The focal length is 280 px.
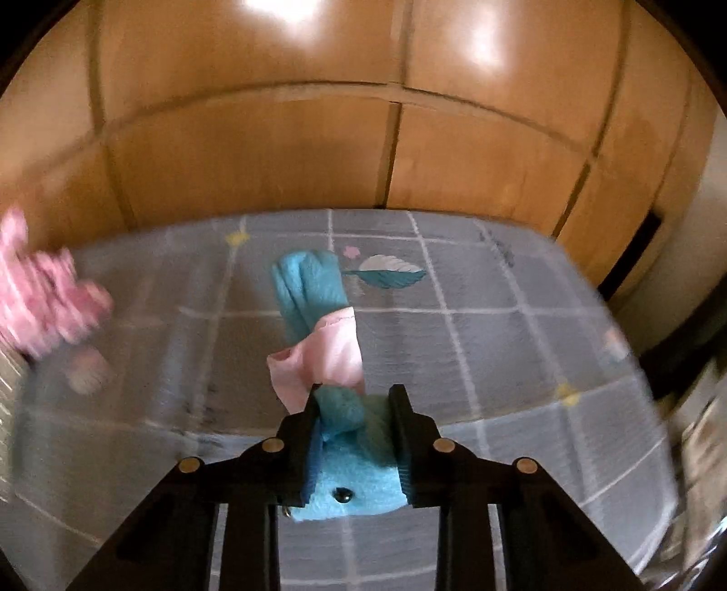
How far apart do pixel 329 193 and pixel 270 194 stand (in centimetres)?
8.0

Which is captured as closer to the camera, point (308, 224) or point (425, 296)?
point (425, 296)

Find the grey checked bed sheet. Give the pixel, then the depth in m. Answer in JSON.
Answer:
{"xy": [500, 341], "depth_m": 0.245}

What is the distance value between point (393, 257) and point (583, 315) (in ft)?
0.879

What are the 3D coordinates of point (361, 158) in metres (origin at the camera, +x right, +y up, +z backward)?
(0.006, 0.204, -0.319)

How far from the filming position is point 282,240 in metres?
0.304

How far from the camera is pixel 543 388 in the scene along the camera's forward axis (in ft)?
0.699

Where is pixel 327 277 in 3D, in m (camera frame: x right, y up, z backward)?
(-0.015, 0.020, -0.144)

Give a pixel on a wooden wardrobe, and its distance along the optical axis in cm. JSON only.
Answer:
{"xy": [273, 159], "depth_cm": 30.0}

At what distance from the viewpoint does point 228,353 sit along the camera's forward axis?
8.42 inches

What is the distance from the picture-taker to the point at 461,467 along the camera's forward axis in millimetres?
65

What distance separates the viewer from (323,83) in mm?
233

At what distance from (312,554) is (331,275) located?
0.172 m

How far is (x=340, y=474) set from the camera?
0.086 m

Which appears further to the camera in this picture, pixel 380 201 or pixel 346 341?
pixel 380 201

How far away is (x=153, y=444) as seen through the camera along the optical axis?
15.5cm

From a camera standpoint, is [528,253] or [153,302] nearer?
[153,302]

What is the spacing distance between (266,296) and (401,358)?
0.136 m

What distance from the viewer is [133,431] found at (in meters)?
0.156

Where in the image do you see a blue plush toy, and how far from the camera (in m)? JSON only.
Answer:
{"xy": [350, 482], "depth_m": 0.084}
